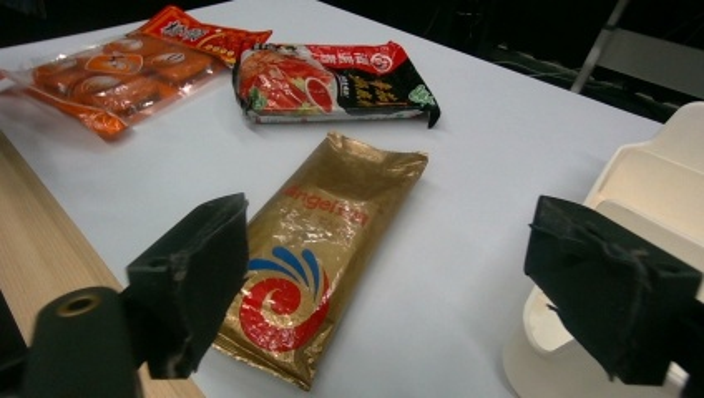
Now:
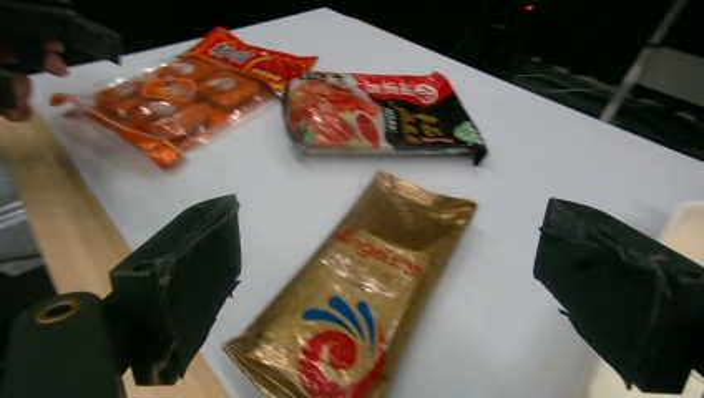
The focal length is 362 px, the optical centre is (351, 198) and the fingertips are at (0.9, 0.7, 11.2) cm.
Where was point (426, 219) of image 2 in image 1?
[377, 175]
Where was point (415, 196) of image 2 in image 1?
[367, 155]
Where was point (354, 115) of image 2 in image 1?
[306, 81]
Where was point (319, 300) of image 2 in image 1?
[263, 251]
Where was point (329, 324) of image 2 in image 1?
[272, 272]
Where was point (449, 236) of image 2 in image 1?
[398, 187]
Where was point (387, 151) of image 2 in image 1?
[341, 116]
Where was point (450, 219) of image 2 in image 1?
[401, 173]
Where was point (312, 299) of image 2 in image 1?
[256, 250]
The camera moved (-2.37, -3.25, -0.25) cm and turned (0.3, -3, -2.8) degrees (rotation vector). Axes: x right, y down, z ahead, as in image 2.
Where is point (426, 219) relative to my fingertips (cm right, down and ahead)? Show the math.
Same point in image 1: (377, 175)
Lens distortion: small
With the camera's turn undone = (377, 175) rotated by (-0.3, 3, 2.8) degrees = (397, 179)
Parallax in y = 179 - 219 = -40 px
Pixels from centre = 179 - 198 = -19 px
Depth = (focal length * move down - pixels from centre * move ahead) / parallax = (362 * (-3.25) - (-19) * (-0.25)) / (-40) = (-1176.5 - 4.75) / (-40) = -1181.25 / (-40) = 29.5 cm
Right of the camera = (x - centre x) * depth / focal length = (426 - 351) * 29.5 / 362 = 6.1 cm
Down from the camera = (y - centre y) * depth / focal length = (219 - 198) * 29.5 / 362 = 1.7 cm
Offset = (right, down, depth) - fingertips = (6.1, 1.7, 29.5) - (0.9, 0.7, 11.2) = (5.2, 1.0, 18.3) cm
If I closed now, would that point be between the fingertips? no
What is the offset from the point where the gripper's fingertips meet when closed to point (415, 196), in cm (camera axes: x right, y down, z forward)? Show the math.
Same point in image 1: (367, 155)
Lens distortion: small
With the camera's turn undone = (367, 155) rotated by (-0.3, 3, 2.8) degrees = (388, 158)
Parallax in y = 158 - 196 = -38 px
Pixels from centre = 158 - 198 = -40 px
Depth = (focal length * move down - pixels from centre * move ahead) / parallax = (362 * (-3.25) - (-40) * (-0.25)) / (-38) = (-1176.5 - 10) / (-38) = -1186.5 / (-38) = 31.2 cm
Right of the camera = (x - centre x) * depth / focal length = (415 - 351) * 31.2 / 362 = 5.5 cm
Down from the camera = (y - centre y) * depth / focal length = (196 - 198) * 31.2 / 362 = -0.2 cm
Offset = (right, down, depth) - fingertips = (5.5, -0.2, 31.2) - (0.9, 0.7, 11.2) = (4.6, -0.9, 20.0) cm
If I closed now, would that point be between the fingertips? no
